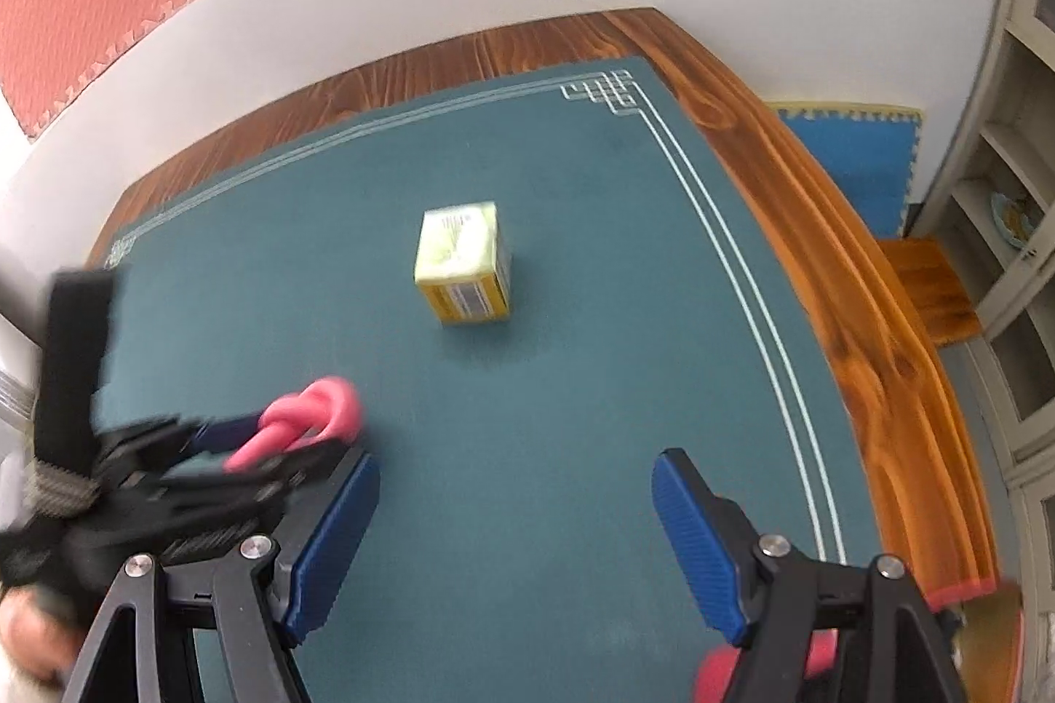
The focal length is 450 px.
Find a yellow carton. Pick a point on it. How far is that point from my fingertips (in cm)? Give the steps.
Where the fingertips would meet: pixel (518, 459), depth ≈ 12.9 cm
Yellow carton: pixel (461, 259), depth ≈ 23.6 cm
Ahead = object depth − fingertip depth = 23.6 − 12.9 = 10.7 cm
Right of the fingertips ≈ -3.0 cm
Down from the fingertips ≈ -7.8 cm
Total distance = √(ahead² + right² + down²) = √(10.7² + (-3.0)² + (-7.8)²) = 13.6 cm
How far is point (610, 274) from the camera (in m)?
0.270
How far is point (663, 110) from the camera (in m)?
0.350
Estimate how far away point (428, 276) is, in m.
0.235
